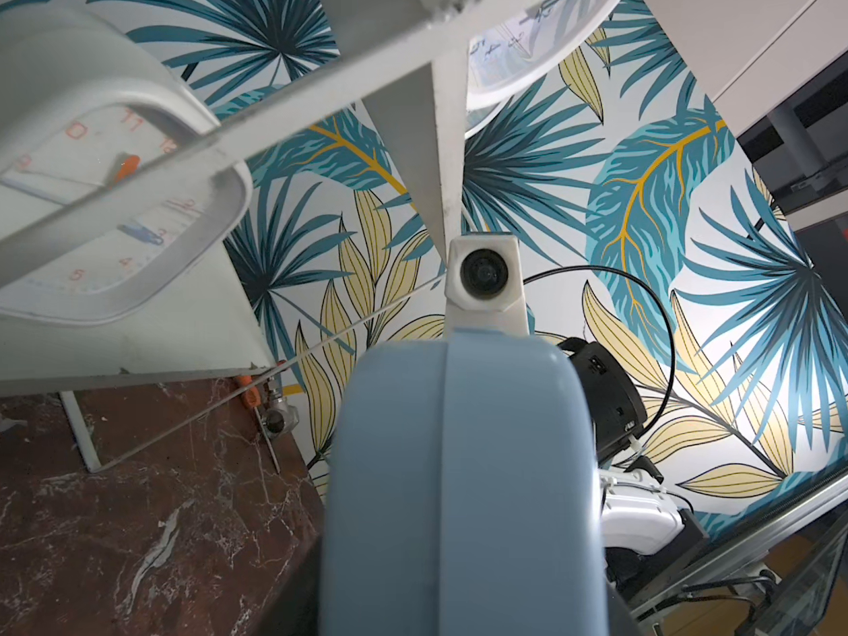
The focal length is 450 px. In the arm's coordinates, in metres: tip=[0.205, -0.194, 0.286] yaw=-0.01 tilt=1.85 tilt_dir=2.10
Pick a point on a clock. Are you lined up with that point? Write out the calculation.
Clock: pixel (42, 106)
Where the gripper would land if it went straight down: below the picture
Offset right in the picture ≈ -0.134 m
Offset up in the picture ≈ 0.006 m
Picture right, in the arm's axes = (cos(yaw), sin(yaw)) = (cos(-0.01), sin(-0.01)) = (1.000, -0.010)
Picture up, in the arm's axes = (-sin(yaw), cos(yaw)) = (0.010, 1.000)
Move = offset right * picture right + offset up * picture up = -0.134 * (1.000, -0.010) + 0.006 * (0.010, 1.000) = (-0.134, 0.007) m
Target = tip + move = (0.205, -0.194) + (-0.134, 0.007) = (0.071, -0.187) m
Distance to move = sqrt((-0.134)^2 + 0.007^2) = 0.134 m
Lined up (within 0.02 m)? 0.134 >= 0.02, so no
